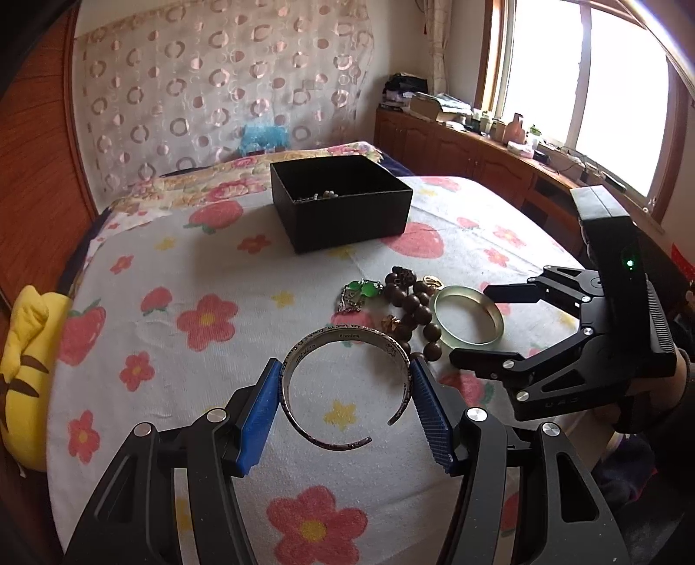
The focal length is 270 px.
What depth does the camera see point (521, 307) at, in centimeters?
Point (521, 307) sits about 23.0 centimeters away.
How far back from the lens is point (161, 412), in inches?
Close to 5.4 inches.
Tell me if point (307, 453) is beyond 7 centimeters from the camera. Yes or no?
Yes.
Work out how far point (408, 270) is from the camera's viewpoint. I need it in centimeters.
It's roughly 23.1 centimeters from the lens.
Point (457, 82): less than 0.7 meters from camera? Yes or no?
No.
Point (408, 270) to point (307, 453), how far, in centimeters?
Estimated: 16.6 centimeters.
